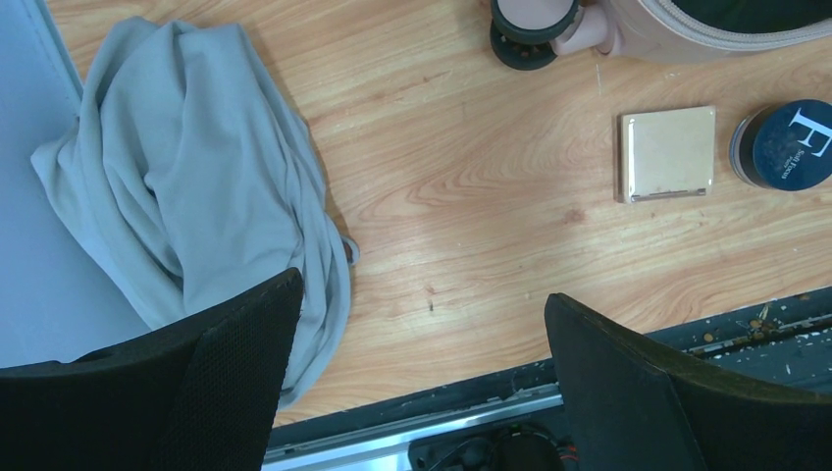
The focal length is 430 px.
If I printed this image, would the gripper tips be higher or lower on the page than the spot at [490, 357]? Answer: higher
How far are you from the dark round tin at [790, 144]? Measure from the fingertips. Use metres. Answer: 0.310 metres
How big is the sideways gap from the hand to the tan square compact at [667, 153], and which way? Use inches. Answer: right by 7.1 inches
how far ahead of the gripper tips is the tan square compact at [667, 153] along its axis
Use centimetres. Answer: 17.4 centimetres
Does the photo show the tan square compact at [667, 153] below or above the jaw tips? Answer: above
